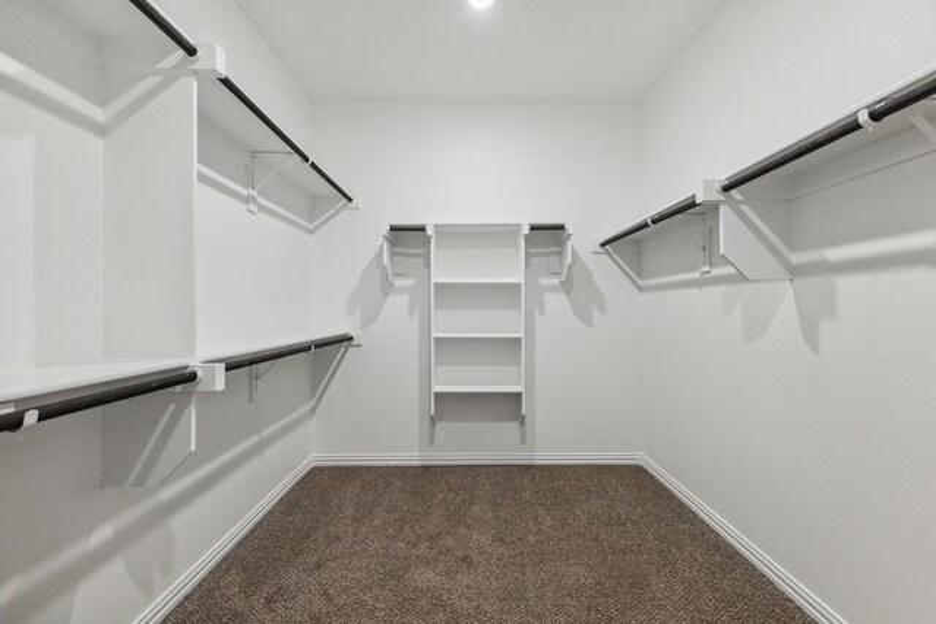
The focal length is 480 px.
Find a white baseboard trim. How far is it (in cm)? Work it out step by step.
Position in the image: (477, 459)
Opposite edges: (316, 462), (641, 456)
Apparent size = √((641 − 316)² + (462 − 456)²) = 325 px
Real size ≈ 239.7 cm
Depth = focal length × real size / apparent size = 480 × 239.7 / 325 = 354.0 cm
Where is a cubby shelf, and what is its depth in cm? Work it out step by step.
Position in the image: (477, 310)
Opposite edges: (477, 224), (477, 393)
Apparent size = 393 − 224 = 169 px
Real size ≈ 124.7 cm
Depth = focal length × real size / apparent size = 480 × 124.7 / 169 = 354.2 cm
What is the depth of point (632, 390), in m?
3.60
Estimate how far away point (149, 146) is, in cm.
180.3
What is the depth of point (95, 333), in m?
1.77
